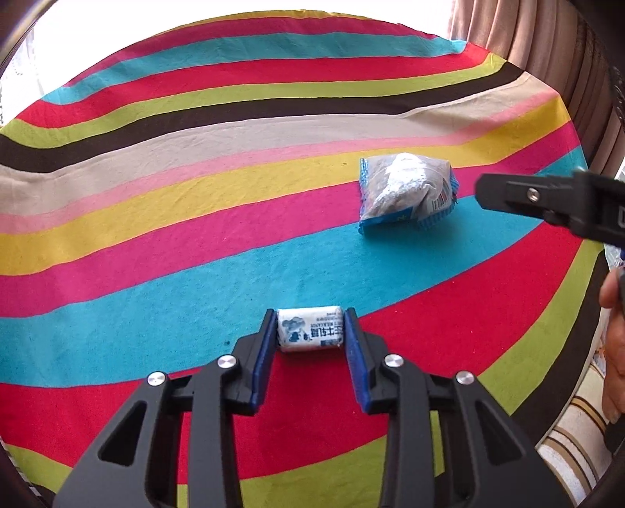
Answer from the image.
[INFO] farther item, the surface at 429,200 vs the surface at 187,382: The surface at 429,200.
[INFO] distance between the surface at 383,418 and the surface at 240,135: 0.266 meters.
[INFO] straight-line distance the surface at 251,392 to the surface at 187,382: 0.025 meters.
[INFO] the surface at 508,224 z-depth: 0.181 meters.
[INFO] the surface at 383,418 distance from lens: 0.099 meters.
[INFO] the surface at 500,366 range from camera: 0.109 meters.
